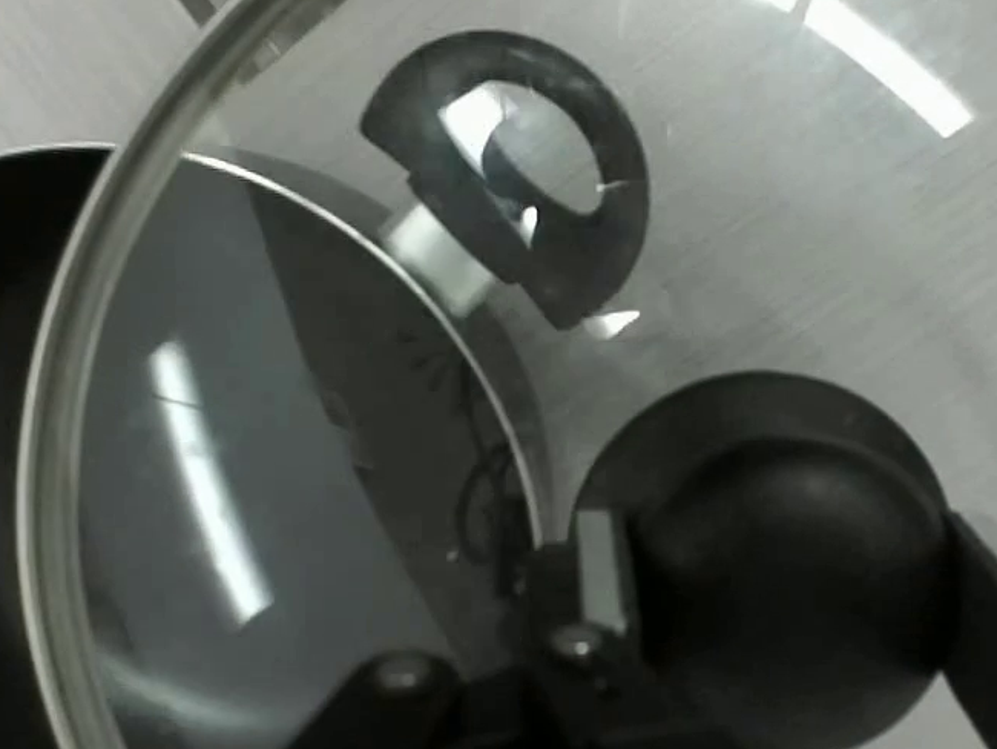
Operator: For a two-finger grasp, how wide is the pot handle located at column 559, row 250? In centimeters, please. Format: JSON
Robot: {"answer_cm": 6}
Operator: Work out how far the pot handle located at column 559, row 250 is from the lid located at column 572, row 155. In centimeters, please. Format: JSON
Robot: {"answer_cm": 2}
